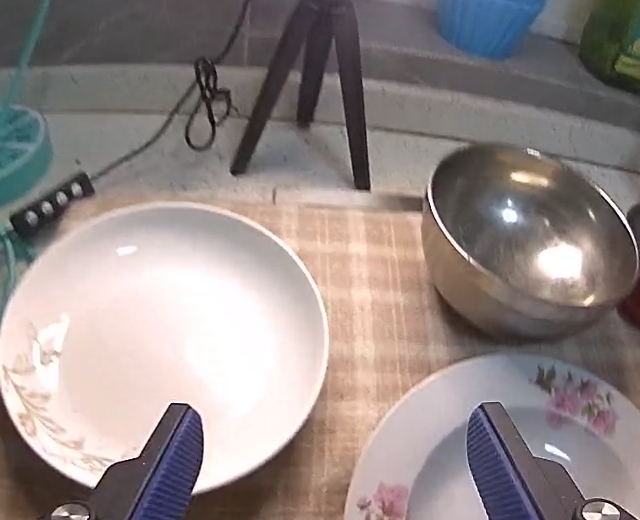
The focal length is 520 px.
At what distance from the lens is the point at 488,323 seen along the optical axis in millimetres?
287

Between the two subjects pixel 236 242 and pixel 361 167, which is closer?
pixel 236 242

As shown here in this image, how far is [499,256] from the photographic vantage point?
1.091 feet

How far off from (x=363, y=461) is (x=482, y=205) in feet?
0.626

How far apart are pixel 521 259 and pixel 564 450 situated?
132 mm

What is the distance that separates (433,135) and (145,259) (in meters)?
0.324

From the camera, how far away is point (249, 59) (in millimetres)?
456

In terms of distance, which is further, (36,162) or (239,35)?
(239,35)

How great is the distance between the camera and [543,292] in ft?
1.064

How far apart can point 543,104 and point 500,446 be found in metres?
0.481

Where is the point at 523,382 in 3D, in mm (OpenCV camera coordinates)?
(114, 68, 272)

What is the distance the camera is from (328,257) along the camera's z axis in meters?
0.347

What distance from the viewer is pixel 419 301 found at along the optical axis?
0.332m

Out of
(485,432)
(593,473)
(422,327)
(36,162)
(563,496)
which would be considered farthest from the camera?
(36,162)

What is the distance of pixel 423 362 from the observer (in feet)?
0.990

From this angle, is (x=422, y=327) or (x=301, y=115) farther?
(x=301, y=115)

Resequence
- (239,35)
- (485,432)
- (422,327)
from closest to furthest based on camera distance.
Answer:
(485,432)
(422,327)
(239,35)

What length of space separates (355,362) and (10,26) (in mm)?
441

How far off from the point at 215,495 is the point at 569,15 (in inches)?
24.01

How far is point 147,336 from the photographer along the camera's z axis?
28.8 centimetres

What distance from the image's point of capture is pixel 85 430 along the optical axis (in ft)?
0.792

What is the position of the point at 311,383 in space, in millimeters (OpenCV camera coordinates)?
(-4, 62, 256)

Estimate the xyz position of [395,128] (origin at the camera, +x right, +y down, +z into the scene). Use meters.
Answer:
(0.074, -0.131, 0.501)
